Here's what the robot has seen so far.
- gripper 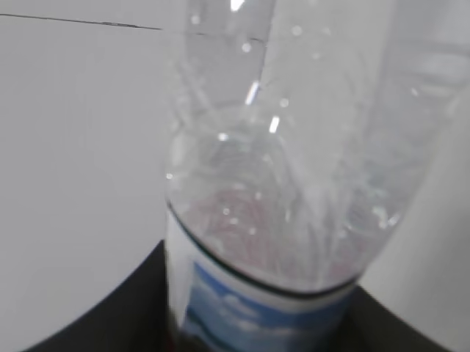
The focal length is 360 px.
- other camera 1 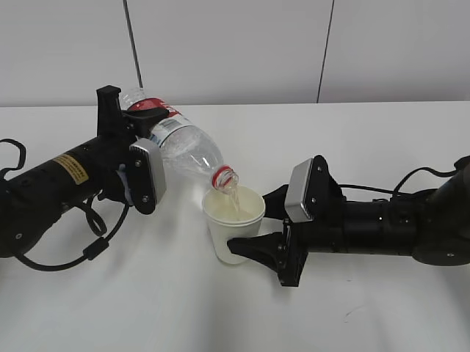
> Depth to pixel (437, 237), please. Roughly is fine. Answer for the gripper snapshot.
Somewhere near 24 cm.
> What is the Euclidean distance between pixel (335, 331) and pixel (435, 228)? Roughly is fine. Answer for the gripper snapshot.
Somewhere around 20 cm.
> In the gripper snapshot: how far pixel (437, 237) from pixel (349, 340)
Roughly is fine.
Roughly 20 cm.
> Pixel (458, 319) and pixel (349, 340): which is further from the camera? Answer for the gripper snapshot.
Pixel (458, 319) lies farther out.
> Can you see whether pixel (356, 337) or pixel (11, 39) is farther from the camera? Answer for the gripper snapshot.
Farther: pixel (11, 39)
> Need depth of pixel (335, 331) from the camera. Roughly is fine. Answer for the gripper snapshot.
I'd estimate 7 cm.
